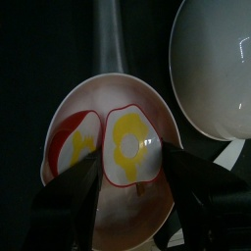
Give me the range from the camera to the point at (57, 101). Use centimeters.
15.0 centimeters
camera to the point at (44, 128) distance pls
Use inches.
5.9 inches
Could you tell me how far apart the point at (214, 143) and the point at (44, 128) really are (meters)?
0.171 meters
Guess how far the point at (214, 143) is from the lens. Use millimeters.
156 millimeters
